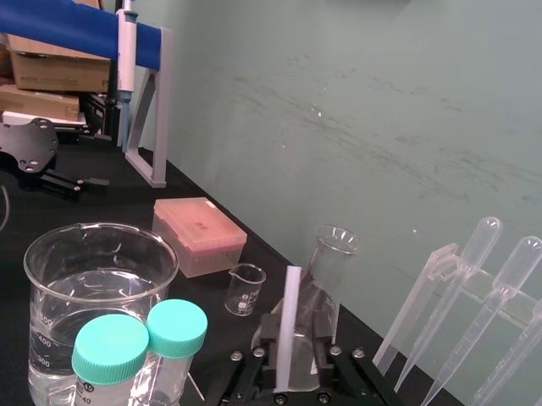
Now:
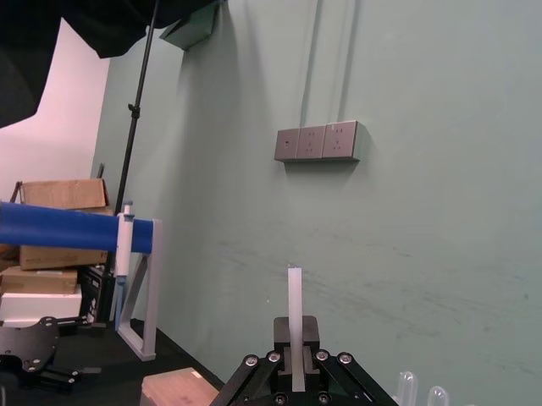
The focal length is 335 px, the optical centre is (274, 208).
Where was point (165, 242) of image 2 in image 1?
[173, 73]
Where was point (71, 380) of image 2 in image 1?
[77, 188]
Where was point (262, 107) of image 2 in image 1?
out of view
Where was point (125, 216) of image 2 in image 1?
[126, 15]
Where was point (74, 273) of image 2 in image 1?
[76, 100]
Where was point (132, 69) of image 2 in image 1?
out of view
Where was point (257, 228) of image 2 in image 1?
[281, 63]
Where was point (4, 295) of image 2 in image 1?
[4, 113]
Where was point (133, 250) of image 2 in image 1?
[138, 63]
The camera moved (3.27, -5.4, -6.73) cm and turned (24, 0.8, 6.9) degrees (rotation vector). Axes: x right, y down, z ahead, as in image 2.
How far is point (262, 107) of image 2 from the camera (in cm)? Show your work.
Same point in image 1: out of view, so can't triangulate
Depth ≈ 107.1 cm
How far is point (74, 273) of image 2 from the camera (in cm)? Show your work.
Same point in image 1: (76, 100)
Lens distortion: small
Corrected for the turn = (76, 100) rotated by (-24, -0.8, -6.9) degrees = (73, 268)
Disparity in y = 268 - 273 = -5 px, too small to triangulate
Depth ≈ 166.7 cm
